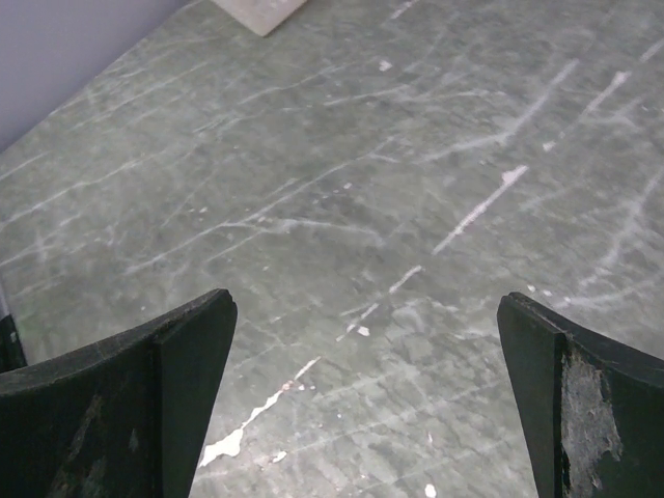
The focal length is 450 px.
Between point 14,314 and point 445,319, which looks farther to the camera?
point 14,314

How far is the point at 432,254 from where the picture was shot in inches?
13.10

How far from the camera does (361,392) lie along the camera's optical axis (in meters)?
0.311

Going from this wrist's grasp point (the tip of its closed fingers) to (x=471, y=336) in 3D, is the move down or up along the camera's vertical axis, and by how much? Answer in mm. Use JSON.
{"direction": "down", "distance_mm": 42}

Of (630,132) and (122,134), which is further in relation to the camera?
(122,134)

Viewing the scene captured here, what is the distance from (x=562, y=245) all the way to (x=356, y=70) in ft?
0.868

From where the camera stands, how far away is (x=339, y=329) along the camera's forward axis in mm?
336

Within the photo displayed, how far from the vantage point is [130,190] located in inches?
19.38

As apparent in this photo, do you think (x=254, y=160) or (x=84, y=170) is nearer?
(x=254, y=160)

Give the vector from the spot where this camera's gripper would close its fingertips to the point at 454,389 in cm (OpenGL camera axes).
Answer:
(6.9, -7.4, -13.9)

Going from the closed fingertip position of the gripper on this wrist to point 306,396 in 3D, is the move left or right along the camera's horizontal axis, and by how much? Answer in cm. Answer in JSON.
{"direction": "left", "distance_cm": 2.9}

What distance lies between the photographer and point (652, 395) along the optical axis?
6.0 cm

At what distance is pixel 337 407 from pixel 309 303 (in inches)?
3.23

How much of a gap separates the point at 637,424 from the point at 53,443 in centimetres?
8.9

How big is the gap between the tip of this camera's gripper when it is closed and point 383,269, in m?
0.196

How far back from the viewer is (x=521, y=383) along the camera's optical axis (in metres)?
0.119

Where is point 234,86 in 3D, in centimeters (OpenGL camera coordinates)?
(-10.3, 17.6, -50.0)

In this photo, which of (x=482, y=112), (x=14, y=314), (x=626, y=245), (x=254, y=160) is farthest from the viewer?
(x=14, y=314)

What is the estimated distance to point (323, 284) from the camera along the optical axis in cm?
35.7

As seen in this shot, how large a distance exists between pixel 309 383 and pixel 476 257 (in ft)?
0.496

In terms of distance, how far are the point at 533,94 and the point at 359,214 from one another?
0.176 metres

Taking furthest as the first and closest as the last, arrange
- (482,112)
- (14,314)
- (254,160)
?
(14,314)
(254,160)
(482,112)

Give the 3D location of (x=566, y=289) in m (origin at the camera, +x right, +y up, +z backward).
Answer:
(0.157, -0.027, -0.285)

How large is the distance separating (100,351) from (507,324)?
107 millimetres

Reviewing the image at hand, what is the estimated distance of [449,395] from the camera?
28.7 centimetres

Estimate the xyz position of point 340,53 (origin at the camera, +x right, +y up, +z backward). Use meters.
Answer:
(0.010, 0.200, -0.461)

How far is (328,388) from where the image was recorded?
1.055 ft
